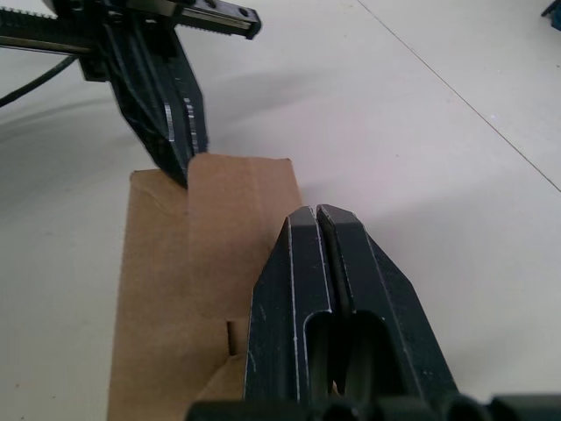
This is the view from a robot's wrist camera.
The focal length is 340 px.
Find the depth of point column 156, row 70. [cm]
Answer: Roughly 13.0 centimetres from the viewpoint.
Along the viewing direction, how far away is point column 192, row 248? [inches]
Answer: 3.8 inches from the camera.
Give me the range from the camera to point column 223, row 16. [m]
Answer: Estimated at 0.159 metres.
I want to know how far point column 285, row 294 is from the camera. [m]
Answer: Close to 0.062 metres.
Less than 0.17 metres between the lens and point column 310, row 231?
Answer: yes
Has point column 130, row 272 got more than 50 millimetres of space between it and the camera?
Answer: yes
